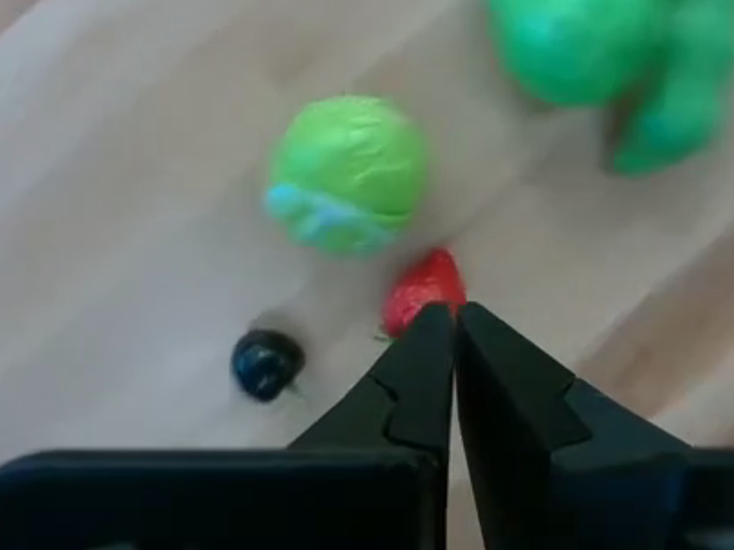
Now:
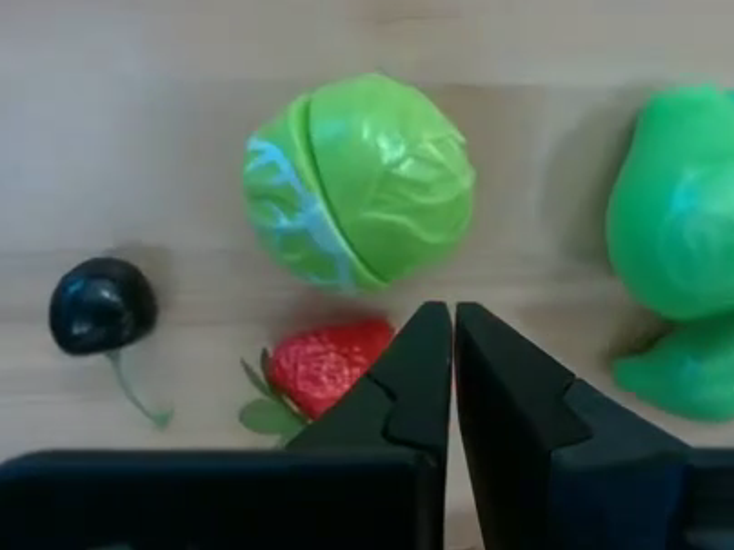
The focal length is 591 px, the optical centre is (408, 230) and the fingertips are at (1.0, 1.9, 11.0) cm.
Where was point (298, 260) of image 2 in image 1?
[339, 242]
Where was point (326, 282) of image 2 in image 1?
[367, 241]
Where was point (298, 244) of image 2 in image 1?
[330, 231]
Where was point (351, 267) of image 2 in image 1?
[371, 220]
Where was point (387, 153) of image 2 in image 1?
[337, 140]
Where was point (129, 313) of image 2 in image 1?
[283, 356]
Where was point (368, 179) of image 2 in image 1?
[338, 161]
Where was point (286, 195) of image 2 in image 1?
[302, 208]
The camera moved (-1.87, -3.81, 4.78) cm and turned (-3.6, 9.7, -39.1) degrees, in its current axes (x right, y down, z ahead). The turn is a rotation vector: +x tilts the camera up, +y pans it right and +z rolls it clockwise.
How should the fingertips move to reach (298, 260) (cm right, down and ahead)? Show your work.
Match in image 1: (339, 242)
Lens distortion: small
Corrected for the turn = (339, 242) rotated by (3.6, -9.7, 39.1) degrees = (263, 126)
Parallax in y = 126 - 260 = -134 px
Pixels from centre = 126 - 230 = -104 px
Depth = (focal length * move down - pixels from centre * move ahead) / parallax = (591 * (-3.81) - (-104) * 4.78) / (-134) = (-2251.71 - (-497.12)) / (-134) = -1754.59 / (-134) = 13.1 cm
Right of the camera = (x - centre x) * depth / focal length = (298 - 408) * 13.1 / 591 = -2.4 cm
Down from the camera = (y - centre y) * depth / focal length = (260 - 230) * 13.1 / 591 = 0.7 cm
From the fingertips = (right, down, depth) - fingertips = (-2.4, 0.7, 13.1) - (1.0, 1.9, 11.0) = (-3.4, -1.2, 2.1) cm
Between the fingers? no
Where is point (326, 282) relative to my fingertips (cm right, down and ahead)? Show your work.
Match in image 1: (367, 241)
Lens distortion: small
Corrected for the turn = (367, 241) rotated by (3.6, -9.7, 39.1) degrees = (287, 144)
Parallax in y = 144 - 282 = -138 px
Pixels from centre = 144 - 230 = -86 px
Depth = (focal length * move down - pixels from centre * move ahead) / parallax = (591 * (-3.81) - (-86) * 4.78) / (-138) = (-2251.71 - (-411.08)) / (-138) = -1840.63 / (-138) = 13.3 cm
Right of the camera = (x - centre x) * depth / focal length = (326 - 408) * 13.3 / 591 = -1.8 cm
Down from the camera = (y - centre y) * depth / focal length = (282 - 230) * 13.3 / 591 = 1.2 cm
From the fingertips = (right, down, depth) - fingertips = (-1.8, 1.2, 13.3) - (1.0, 1.9, 11.0) = (-2.8, -0.7, 2.3) cm
Between the fingers? no
